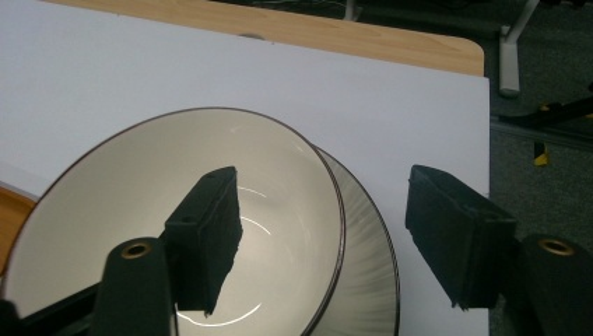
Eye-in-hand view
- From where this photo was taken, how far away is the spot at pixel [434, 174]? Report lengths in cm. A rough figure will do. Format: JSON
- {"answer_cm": 9}
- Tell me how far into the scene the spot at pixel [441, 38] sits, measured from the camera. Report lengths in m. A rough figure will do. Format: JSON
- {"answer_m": 0.33}
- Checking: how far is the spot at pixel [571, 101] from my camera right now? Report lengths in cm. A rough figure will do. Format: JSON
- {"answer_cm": 122}
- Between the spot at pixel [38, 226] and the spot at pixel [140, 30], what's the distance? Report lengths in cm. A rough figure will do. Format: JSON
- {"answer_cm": 29}
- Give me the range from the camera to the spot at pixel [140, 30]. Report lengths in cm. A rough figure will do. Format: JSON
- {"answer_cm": 33}
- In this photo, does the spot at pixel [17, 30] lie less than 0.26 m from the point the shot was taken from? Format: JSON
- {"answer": false}
